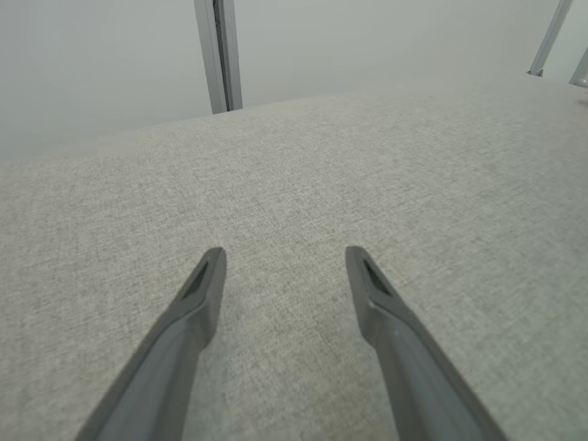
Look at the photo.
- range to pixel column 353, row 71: 24.4 inches
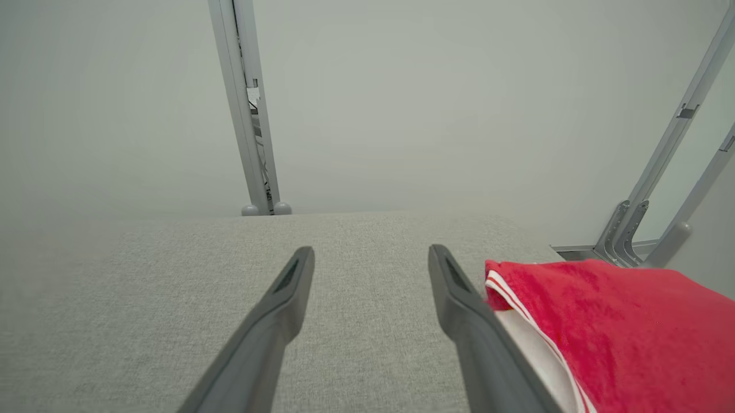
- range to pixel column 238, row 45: 18.0 inches
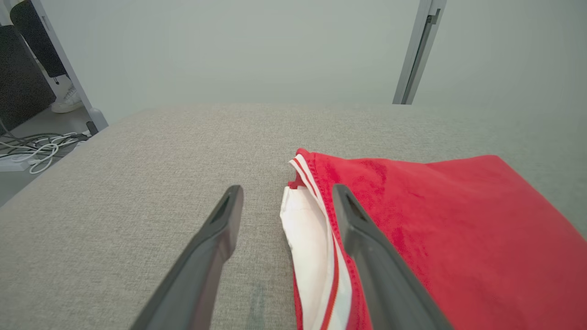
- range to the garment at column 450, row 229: 5.6 inches
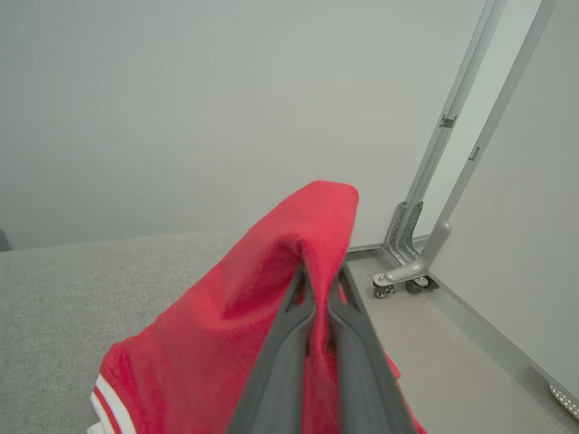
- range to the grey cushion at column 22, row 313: 10.2 inches
